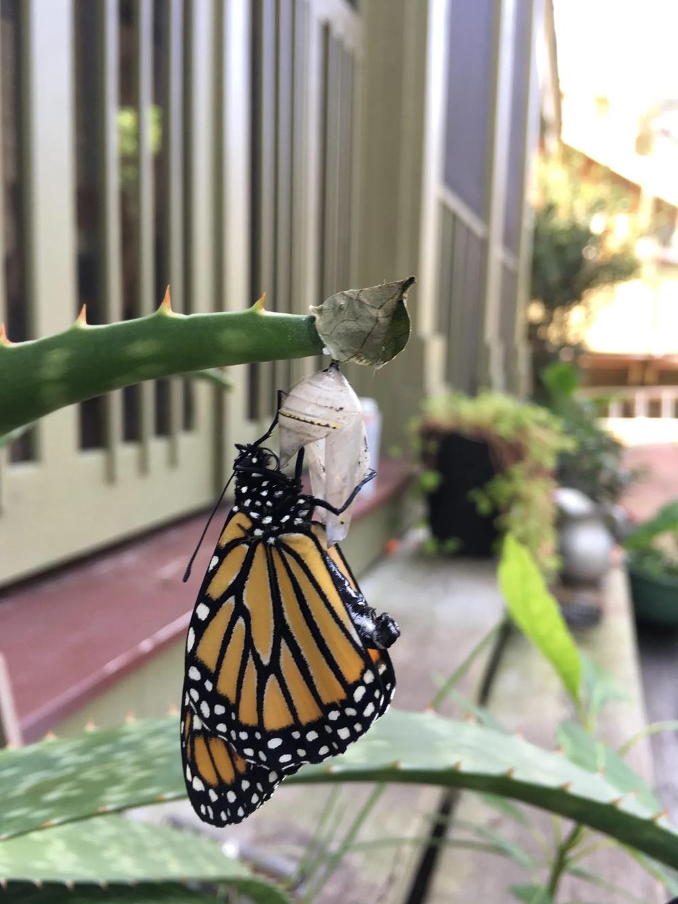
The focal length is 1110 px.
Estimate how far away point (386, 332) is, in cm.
16.9
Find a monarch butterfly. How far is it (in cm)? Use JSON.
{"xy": [276, 646], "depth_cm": 18.5}
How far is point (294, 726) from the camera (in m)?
0.182
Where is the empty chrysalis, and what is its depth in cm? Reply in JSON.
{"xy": [325, 441], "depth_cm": 17.4}
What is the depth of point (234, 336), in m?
0.169
